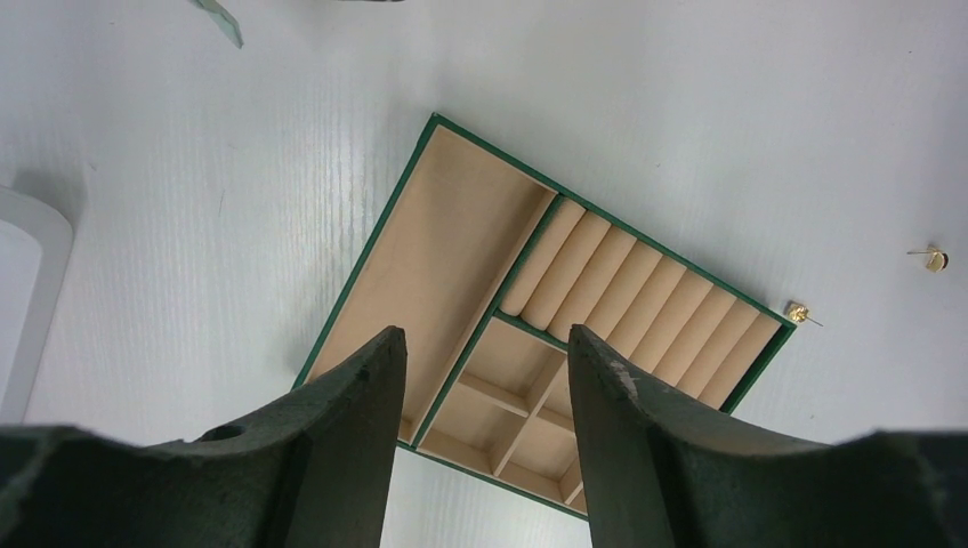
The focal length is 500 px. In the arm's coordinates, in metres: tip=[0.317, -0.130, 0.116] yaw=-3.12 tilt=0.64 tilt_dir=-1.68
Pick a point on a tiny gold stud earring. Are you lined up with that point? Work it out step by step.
Tiny gold stud earring: pixel (936, 265)
Going straight down, the gripper lands at: (466, 261)
Gap right in the image ≈ 0.271 m
Gap up in the image ≈ -0.011 m
Image right, in the arm's axes = (cos(yaw), sin(yaw)) = (cos(-3.12), sin(-3.12)) = (-1.000, -0.022)
Image up, in the arm's axes = (-sin(yaw), cos(yaw)) = (0.022, -1.000)
Move = gap right × image right + gap up × image up = 0.271 × (-1.000, -0.022) + (-0.011) × (0.022, -1.000) = (-0.271, 0.005) m
Goal = tip + move = (0.317, -0.130) + (-0.271, 0.005) = (0.046, -0.125) m
Distance to move = √((-0.271)² + 0.005²) = 0.271 m
Lined up (within 0.02 m)? 0.271 ≥ 0.02, so no
